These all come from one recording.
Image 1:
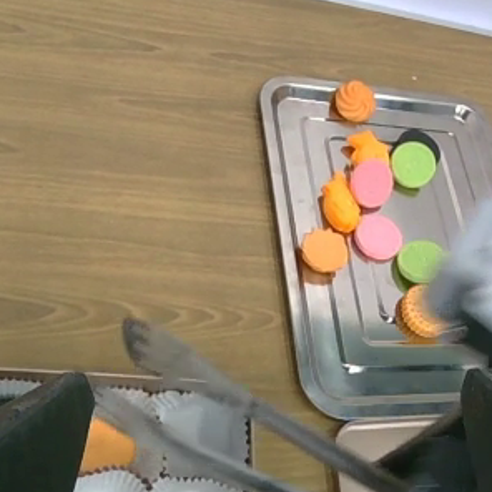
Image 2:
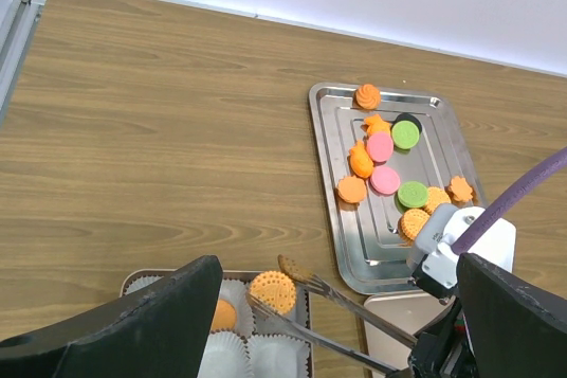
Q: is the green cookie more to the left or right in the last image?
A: Right.
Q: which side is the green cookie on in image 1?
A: Right.
